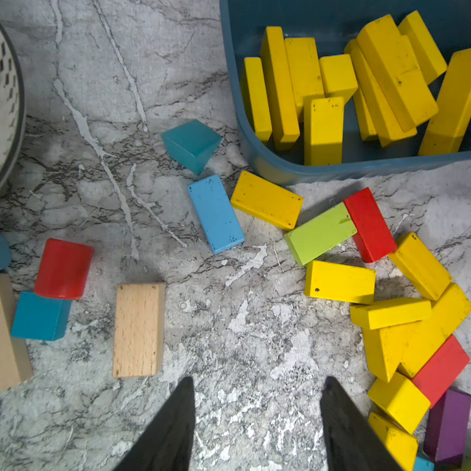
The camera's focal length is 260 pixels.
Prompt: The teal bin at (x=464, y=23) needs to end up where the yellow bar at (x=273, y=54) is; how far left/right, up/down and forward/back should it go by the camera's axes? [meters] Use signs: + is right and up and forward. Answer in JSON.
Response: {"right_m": -0.175, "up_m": -0.044, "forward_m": -0.026}

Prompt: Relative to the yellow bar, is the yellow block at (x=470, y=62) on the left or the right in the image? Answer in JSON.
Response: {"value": "right"}

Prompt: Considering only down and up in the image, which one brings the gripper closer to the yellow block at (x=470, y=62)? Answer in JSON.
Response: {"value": "up"}

